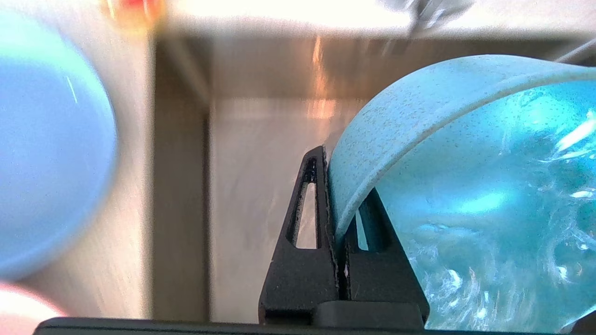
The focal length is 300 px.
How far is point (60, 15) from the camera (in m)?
0.276
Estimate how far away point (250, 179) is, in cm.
49.5
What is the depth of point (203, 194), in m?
0.430
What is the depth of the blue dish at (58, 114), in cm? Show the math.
Physical size ≈ 19.4 cm
Edge pixels: (58, 34), (58, 253)
Size in pixels = 253 - 34 = 219 px
Depth = focal length × physical size / size in pixels = 300 × 19.4 / 219 = 26.6 cm
